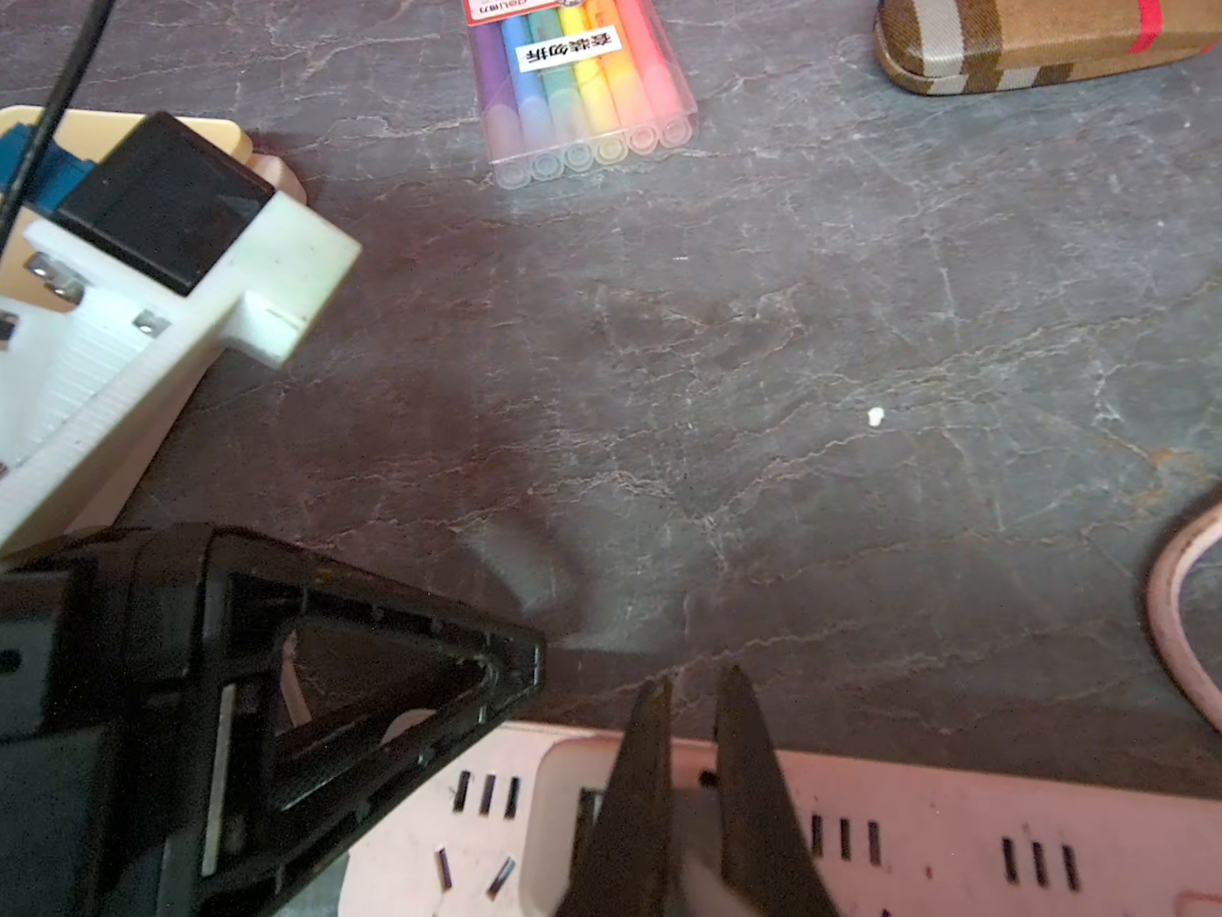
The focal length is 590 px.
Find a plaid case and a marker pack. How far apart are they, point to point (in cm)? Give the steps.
Plaid case: pixel (1069, 7), depth ≈ 25.6 cm
Marker pack: pixel (585, 98), depth ≈ 27.4 cm
Difference in the image plane ≈ 21.6 cm
Depth difference = 27.4 - 25.6 = 1.8 cm
Total distance = √(difference in the image plane² + depth difference²) = √(21.6² + 1.8²) = 21.7 cm
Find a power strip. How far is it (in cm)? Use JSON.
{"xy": [924, 838], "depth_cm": 13.0}
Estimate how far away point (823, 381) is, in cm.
21.8
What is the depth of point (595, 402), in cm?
21.9
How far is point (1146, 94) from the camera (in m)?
0.28
